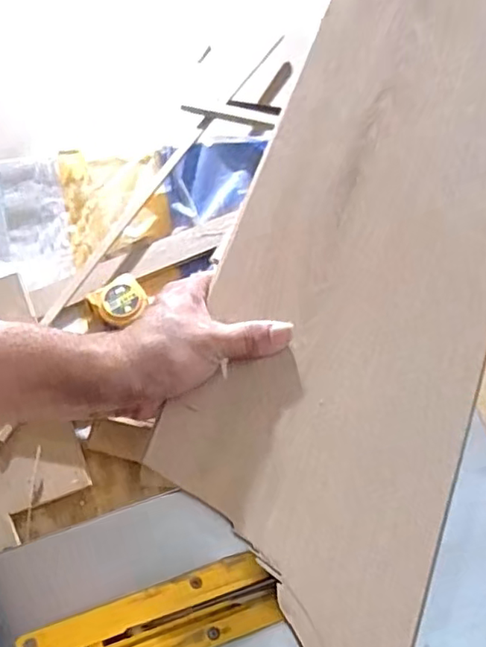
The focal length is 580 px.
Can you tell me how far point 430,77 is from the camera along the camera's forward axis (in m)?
0.546

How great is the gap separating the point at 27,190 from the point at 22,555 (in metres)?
0.580

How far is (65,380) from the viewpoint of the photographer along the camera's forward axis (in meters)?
0.358

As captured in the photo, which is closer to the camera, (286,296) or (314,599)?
(314,599)

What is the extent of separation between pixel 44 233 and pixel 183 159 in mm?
216

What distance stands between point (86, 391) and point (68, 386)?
0.038 feet

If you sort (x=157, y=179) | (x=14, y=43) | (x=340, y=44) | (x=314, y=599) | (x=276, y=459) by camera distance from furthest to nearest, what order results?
(x=14, y=43)
(x=157, y=179)
(x=340, y=44)
(x=276, y=459)
(x=314, y=599)

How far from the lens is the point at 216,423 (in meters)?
0.392

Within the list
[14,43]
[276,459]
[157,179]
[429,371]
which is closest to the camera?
[276,459]

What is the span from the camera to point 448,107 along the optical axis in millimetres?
535

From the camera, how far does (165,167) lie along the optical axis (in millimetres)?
844

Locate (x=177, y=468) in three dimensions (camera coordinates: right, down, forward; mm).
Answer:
(-45, 99, 377)

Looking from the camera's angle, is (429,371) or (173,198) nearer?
(429,371)

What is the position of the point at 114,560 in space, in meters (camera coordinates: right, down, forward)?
(-0.085, 0.157, 0.357)

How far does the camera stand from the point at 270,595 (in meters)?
0.354

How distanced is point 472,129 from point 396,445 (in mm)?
282

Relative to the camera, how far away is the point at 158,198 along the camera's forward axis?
831mm

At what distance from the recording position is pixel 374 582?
351 millimetres

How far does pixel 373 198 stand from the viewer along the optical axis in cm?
49.1

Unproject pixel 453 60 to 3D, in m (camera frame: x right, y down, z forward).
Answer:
(0.174, -0.210, 0.553)

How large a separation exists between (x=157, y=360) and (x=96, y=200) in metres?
0.511

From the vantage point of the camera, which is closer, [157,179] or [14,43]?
[157,179]

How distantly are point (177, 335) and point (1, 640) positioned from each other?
228 millimetres
